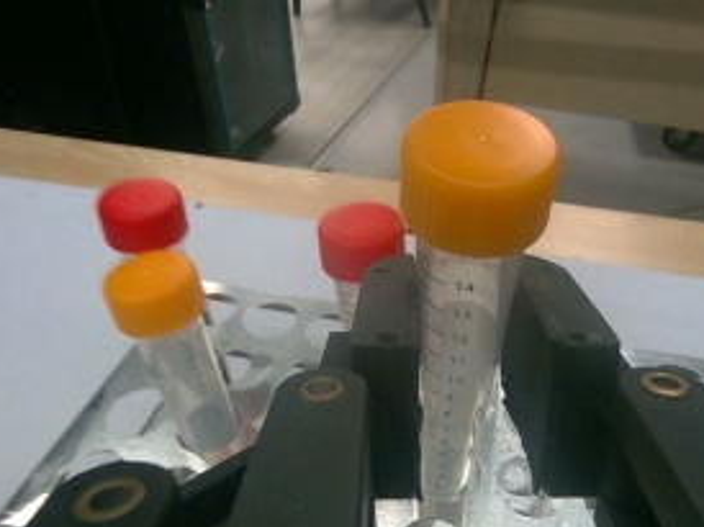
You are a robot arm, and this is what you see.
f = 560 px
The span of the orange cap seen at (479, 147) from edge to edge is 18 millimeters.
